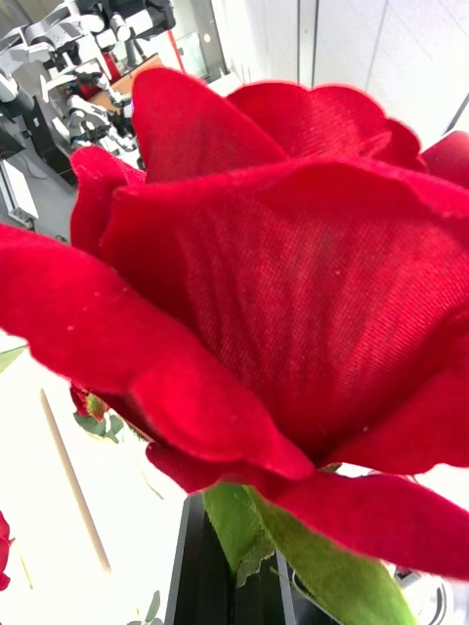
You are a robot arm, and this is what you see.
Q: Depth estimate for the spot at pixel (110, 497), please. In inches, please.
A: About 23.7 in.
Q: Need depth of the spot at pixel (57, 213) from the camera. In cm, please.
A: About 303.3 cm.
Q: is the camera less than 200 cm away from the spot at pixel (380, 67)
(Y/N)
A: N.
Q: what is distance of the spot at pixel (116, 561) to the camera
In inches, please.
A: About 21.0 in.
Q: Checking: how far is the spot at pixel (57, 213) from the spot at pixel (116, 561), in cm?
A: About 301.2 cm.
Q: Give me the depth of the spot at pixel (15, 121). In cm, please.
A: About 261.8 cm.
